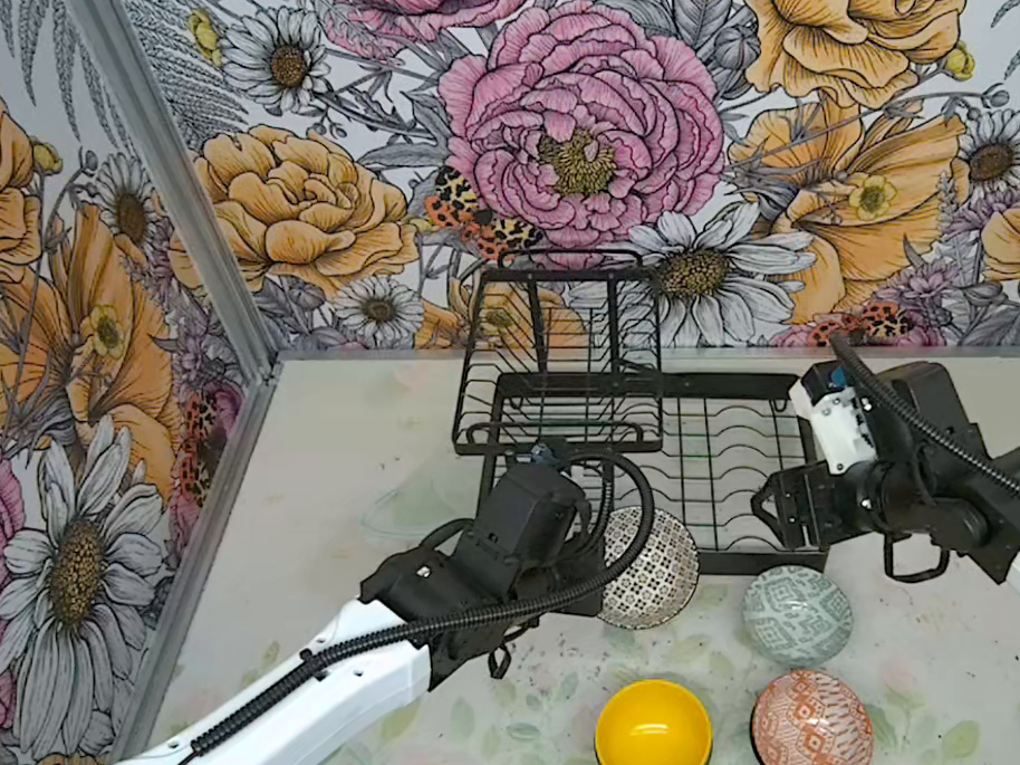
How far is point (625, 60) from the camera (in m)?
0.944
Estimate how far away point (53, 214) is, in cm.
83.3
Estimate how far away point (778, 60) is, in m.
0.950
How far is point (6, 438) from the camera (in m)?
0.767
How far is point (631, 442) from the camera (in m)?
0.813
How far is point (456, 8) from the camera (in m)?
0.907
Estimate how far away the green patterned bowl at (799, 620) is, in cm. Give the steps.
Real span ≈ 12.2 cm
Opposite edges: (760, 658), (838, 581)
Span in the image = √((838 - 760)² + (658 - 581)²) = 110 px
Focal length ≈ 850 px
Depth = focal length · real span / span in the image = 850 · 12.2 / 110 = 94.3 cm
